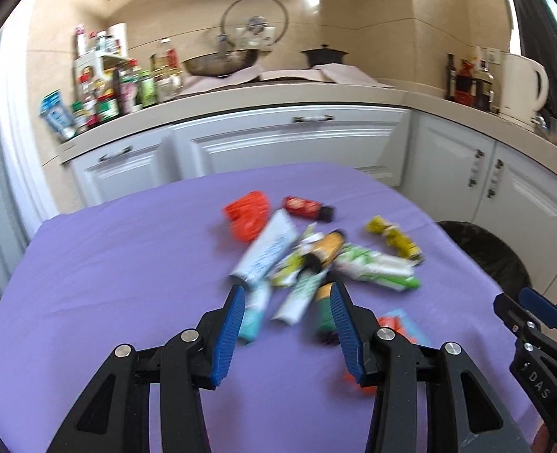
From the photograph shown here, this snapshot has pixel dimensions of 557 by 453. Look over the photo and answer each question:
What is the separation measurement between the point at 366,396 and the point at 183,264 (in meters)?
0.234

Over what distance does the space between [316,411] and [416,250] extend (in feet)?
0.661

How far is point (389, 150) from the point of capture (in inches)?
29.49

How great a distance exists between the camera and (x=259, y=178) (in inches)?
17.30

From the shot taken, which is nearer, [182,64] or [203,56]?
[203,56]

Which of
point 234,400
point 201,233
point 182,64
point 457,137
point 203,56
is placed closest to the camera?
point 234,400

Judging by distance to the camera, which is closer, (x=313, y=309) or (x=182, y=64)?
(x=313, y=309)

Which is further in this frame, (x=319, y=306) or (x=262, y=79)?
(x=262, y=79)

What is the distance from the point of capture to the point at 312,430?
11.4 centimetres

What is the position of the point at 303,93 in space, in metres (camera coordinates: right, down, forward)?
(0.070, -0.388, 0.604)

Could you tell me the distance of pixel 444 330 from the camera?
0.520ft

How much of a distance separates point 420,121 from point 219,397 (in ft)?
3.024

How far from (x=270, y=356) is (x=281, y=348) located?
1.1 cm

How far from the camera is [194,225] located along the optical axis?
329mm

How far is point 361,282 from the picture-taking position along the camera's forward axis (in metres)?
0.222

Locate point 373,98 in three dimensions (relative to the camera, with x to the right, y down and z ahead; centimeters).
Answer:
(31.1, -42.7, 65.3)

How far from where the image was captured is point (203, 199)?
1.278 feet

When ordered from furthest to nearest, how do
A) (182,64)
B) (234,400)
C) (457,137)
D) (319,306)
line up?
(182,64), (457,137), (319,306), (234,400)

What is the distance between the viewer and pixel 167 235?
12.32 inches

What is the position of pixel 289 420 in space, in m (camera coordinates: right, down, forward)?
(0.006, 0.134, 0.121)

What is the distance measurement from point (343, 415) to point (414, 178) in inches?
34.82

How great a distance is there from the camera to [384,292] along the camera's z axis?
0.208 meters

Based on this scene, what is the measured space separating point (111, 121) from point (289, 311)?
696mm
